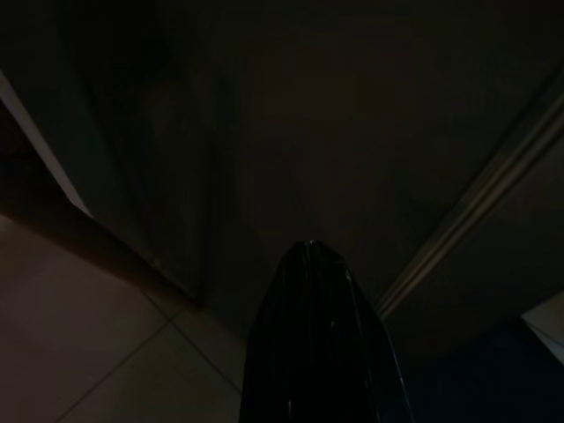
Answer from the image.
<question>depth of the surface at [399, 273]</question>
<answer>25.4 cm</answer>
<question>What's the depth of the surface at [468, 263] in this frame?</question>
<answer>20.9 cm</answer>
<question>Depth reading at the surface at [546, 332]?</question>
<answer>85.3 cm</answer>
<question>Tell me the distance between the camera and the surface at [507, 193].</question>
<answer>16.5 cm</answer>
